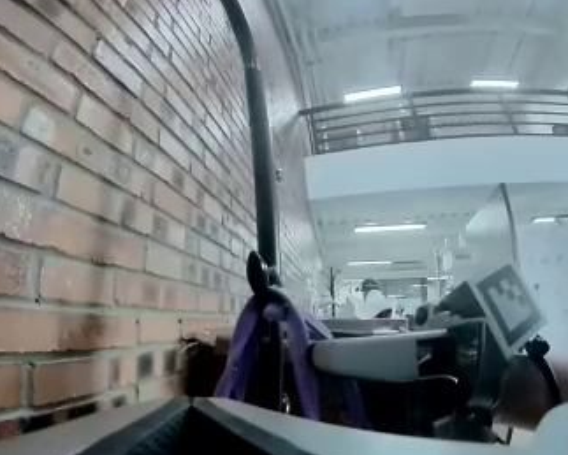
Of the pole at pixel (x=262, y=151) and the strap at pixel (x=298, y=343), is the latter farther from the camera?
Answer:
no
How far off is the spot at (x=417, y=188) from whoever took this picture? Tell me briefly.
Answer:
Its depth is about 359.7 cm.
What distance separates the spot at (x=69, y=34) from the camera? Tell me briefly.
Answer:
Close to 27.1 cm.
How far do you reckon the spot at (x=196, y=250) is from the strap at pixel (x=298, y=343)? Tell me briefly.
Answer:
Just about 42.3 cm.
Given the spot at (x=368, y=236) and the spot at (x=41, y=111), return the one farther from the camera. Tell me briefly.
Answer:
That's the spot at (x=368, y=236).
What is the range offset of the spot at (x=217, y=248) behind the spot at (x=196, y=250)? Tell me briefly.
Answer:
Depth difference is 11.8 cm.
Depth reading at the spot at (x=29, y=315)? Tell me briefly.
Answer:
18.3 cm from the camera.
